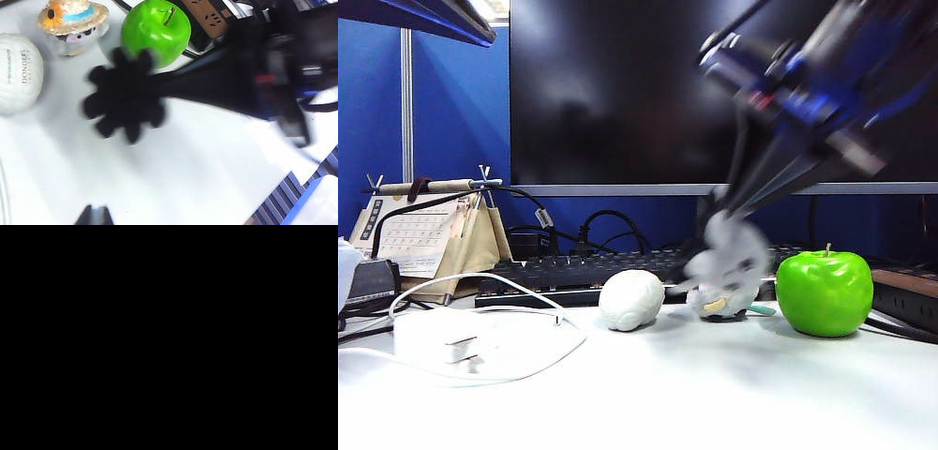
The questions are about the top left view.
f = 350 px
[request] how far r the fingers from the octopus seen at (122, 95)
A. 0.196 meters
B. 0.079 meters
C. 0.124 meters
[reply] A.
